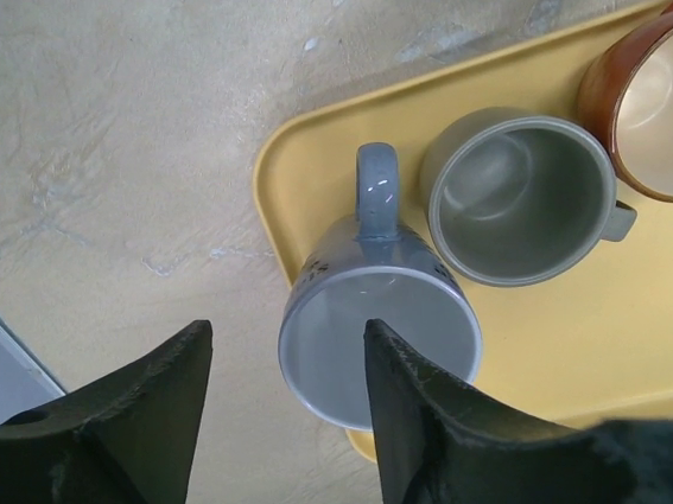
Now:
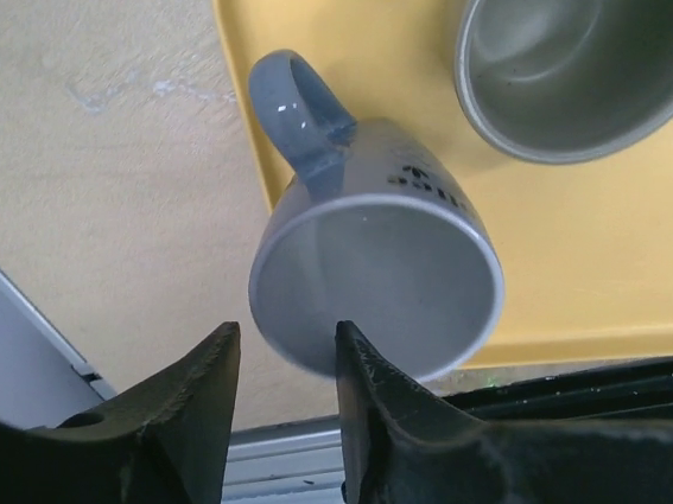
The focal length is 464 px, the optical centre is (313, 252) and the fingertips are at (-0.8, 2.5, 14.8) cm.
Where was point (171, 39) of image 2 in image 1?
[222, 219]
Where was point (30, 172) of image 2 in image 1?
[113, 326]
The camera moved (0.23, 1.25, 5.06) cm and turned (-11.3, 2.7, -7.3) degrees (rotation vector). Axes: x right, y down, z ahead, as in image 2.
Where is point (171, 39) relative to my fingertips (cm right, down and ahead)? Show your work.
In image 1: (222, 219)
Lens distortion: small
With the camera's turn undone = (222, 219) rotated by (11.3, -2.7, 7.3) degrees = (206, 110)
Disparity in y = 110 - 39 = 71 px
Pixels from centre = 110 - 252 = -142 px
Depth = (focal length * move down - pixels from centre * move ahead) / disparity = (464 * 1.25 - (-142) * 5.06) / 71 = (580 - (-718.52)) / 71 = 1298.52 / 71 = 18.3 cm
Right of the camera = (x - centre x) * depth / focal length = (171 - 313) * 18.3 / 464 = -5.6 cm
Down from the camera = (y - centre y) * depth / focal length = (39 - 252) * 18.3 / 464 = -8.4 cm
From the fingertips = (right, down, depth) - fingertips = (-5.6, -8.4, 18.3) - (-0.8, 2.5, 14.8) = (-4.8, -10.9, 3.5) cm
Between the fingers? no
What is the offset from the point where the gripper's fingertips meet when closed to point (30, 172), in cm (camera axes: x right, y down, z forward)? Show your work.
In image 1: (113, 326)
Lens distortion: small
With the camera's turn undone = (113, 326) rotated by (11.3, -2.7, 7.3) degrees = (86, 207)
Disparity in x = 86 - 30 = 56 px
Pixels from centre = 86 - 313 = -227 px
Depth = (focal length * move right - pixels from centre * move ahead) / disparity = (464 * 0.23 - (-227) * 5.06) / 56 = (106.72 - (-1148.62)) / 56 = 1255.34 / 56 = 22.4 cm
Right of the camera ~ -13.8 cm
Down from the camera ~ -4.0 cm
From the fingertips = (right, down, depth) - fingertips = (-13.8, -4.0, 22.4) - (-0.8, 2.5, 14.8) = (-13.0, -6.5, 7.6) cm
Between the fingers? no
